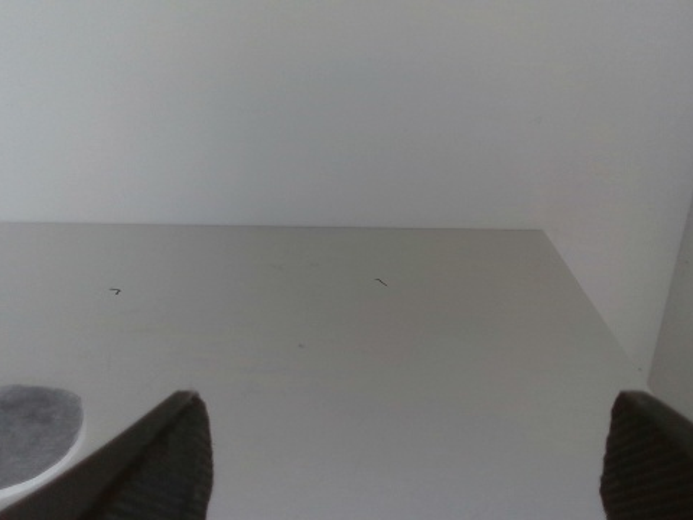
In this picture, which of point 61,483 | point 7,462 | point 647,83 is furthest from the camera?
point 647,83

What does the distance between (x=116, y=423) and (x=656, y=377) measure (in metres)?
0.582

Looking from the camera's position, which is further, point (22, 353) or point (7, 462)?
point (22, 353)

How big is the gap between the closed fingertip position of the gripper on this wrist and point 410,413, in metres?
0.291

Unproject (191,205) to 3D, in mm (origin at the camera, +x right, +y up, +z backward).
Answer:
(-152, 53, -652)

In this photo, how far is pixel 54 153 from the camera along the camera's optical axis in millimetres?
634

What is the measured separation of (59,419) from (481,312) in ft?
0.993

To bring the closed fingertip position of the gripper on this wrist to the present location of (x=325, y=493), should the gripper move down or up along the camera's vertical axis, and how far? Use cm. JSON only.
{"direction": "down", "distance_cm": 9.1}

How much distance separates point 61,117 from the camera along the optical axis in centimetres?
61.7

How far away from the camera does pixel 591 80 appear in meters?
0.594

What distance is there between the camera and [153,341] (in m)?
0.468

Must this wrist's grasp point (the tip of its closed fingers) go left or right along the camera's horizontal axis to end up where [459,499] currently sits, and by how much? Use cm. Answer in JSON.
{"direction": "right", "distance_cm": 4.7}

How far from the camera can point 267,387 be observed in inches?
16.63

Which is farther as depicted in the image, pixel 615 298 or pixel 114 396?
pixel 615 298

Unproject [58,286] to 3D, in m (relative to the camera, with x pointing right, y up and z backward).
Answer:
(-0.227, -0.021, -0.531)

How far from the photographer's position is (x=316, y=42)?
1.904 feet

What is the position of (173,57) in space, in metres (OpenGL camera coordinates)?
(-0.152, 0.179, -0.588)

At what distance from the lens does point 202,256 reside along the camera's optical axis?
582 millimetres

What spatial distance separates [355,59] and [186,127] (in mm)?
169

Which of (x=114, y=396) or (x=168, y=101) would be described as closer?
(x=114, y=396)

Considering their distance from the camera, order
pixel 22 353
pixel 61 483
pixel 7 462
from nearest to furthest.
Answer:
pixel 61 483 < pixel 7 462 < pixel 22 353

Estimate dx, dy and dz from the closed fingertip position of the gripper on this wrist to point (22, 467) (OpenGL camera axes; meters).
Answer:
(-0.182, -0.077, -0.234)

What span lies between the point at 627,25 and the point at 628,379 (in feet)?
1.062

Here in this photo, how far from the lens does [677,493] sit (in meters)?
0.090

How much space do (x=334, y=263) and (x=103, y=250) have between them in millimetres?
201

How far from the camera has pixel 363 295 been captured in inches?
20.86

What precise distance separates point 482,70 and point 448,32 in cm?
4.7
